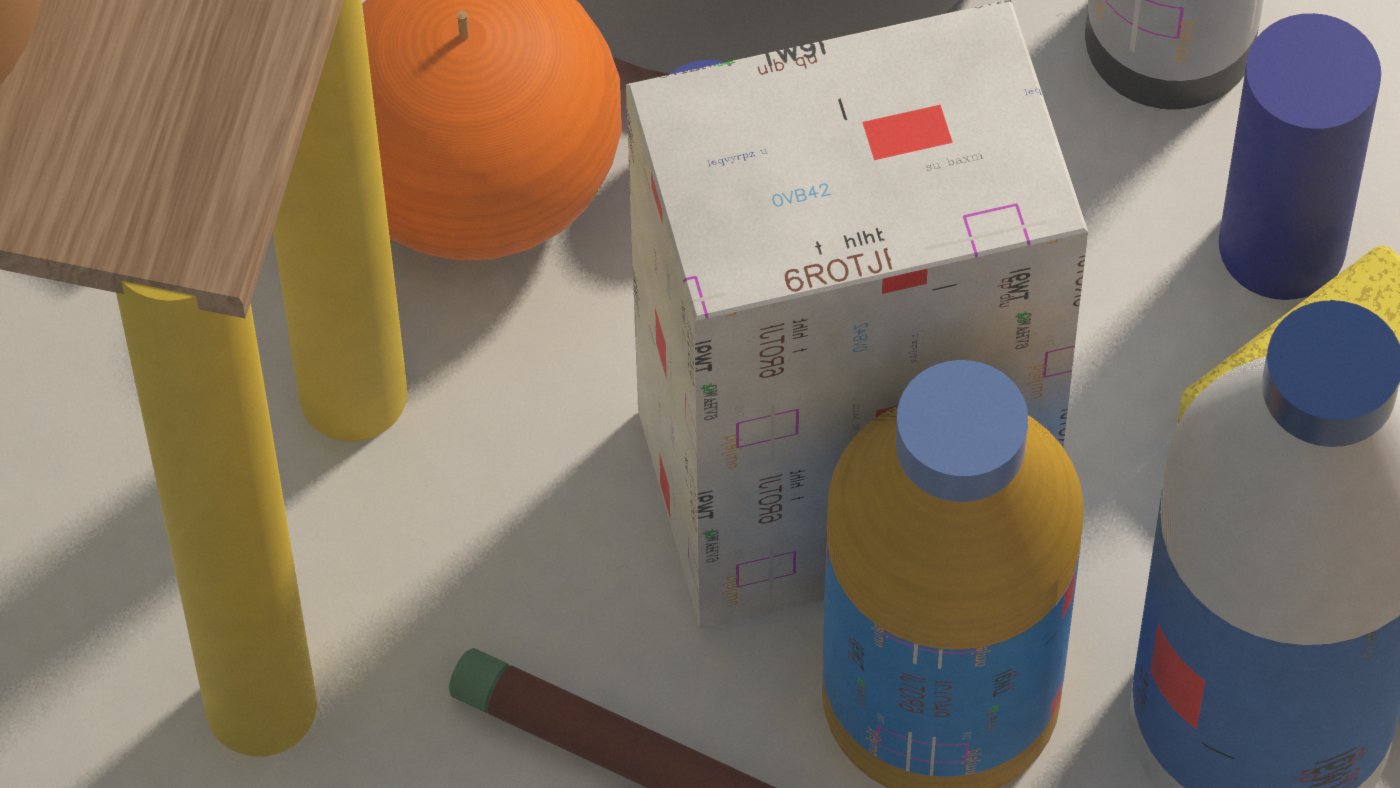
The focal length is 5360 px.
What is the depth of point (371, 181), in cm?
128.7
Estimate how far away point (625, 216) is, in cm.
142.2
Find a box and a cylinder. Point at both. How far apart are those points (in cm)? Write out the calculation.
Box: at (835, 273), depth ~ 122.5 cm
Cylinder: at (1298, 155), depth ~ 134.3 cm
Difference in the image plane ~ 12.3 cm
Depth difference = 134.3 - 122.5 = 11.8 cm
Distance = sqrt(difference in the image plane**2 + depth difference**2) = sqrt(12.3**2 + 11.8**2) = 17.0 cm
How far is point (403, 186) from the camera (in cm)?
136.6
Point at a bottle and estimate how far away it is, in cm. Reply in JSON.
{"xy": [1279, 569], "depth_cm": 121.4}
